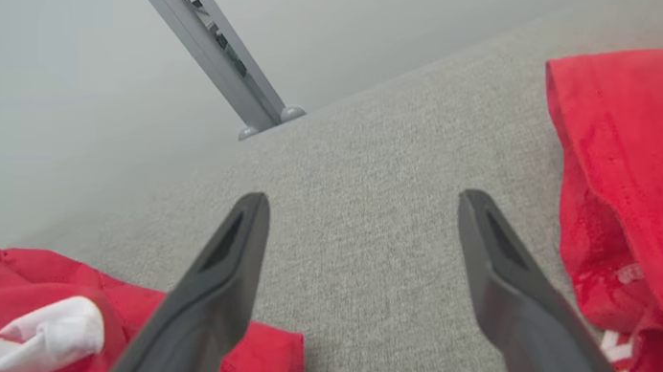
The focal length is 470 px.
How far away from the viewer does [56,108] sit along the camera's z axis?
0.74 m

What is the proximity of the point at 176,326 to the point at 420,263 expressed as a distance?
15.2 centimetres

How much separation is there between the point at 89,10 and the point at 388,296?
24.21 inches

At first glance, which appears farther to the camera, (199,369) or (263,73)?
(263,73)

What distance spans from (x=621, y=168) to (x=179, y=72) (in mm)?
643

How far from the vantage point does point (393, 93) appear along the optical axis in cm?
35.7

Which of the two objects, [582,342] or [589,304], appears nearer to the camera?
[582,342]

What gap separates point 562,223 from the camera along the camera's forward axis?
17.6cm

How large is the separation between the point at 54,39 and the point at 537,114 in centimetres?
66.8

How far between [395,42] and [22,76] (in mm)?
547

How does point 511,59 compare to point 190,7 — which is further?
point 190,7

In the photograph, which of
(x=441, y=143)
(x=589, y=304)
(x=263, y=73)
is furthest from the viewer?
(x=263, y=73)

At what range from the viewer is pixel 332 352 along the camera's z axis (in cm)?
20.1

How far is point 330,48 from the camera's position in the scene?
0.65 meters

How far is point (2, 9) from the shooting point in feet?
2.09

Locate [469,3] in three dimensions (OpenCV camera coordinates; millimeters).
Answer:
(177, -235, 588)

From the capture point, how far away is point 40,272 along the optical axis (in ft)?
0.98

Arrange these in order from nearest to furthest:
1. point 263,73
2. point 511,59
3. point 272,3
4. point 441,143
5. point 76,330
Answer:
point 76,330
point 441,143
point 511,59
point 272,3
point 263,73

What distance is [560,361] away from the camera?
63 mm

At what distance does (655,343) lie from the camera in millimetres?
118

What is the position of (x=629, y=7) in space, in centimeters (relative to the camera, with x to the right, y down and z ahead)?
(19.4, -11.7, 29.1)

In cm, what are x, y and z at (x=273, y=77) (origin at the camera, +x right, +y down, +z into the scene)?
(-8.6, -16.0, 69.6)

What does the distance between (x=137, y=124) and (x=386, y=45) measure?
16.10 inches
